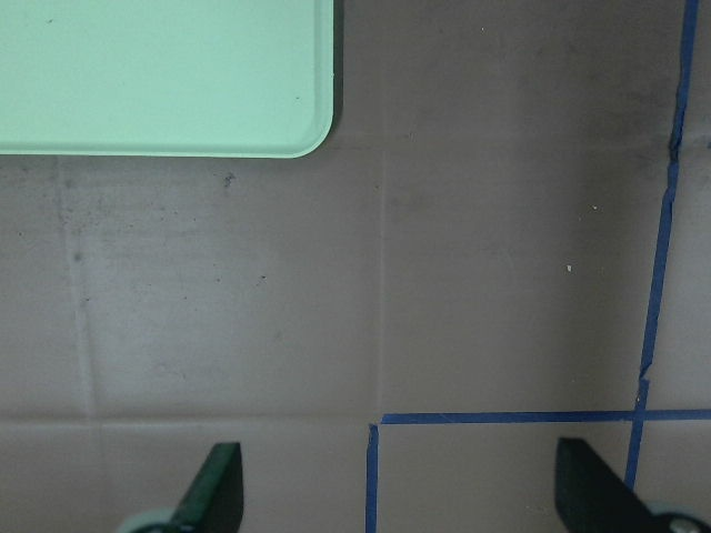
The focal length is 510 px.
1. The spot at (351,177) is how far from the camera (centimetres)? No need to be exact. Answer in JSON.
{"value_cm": 40}
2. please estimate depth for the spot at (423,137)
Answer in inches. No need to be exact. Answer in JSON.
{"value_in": 16}
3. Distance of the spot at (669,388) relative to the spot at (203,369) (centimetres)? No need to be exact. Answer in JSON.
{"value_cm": 41}
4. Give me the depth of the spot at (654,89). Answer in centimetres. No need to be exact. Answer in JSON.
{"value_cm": 40}
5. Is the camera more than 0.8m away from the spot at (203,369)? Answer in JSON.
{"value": false}
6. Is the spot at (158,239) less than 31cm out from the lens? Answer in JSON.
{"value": false}
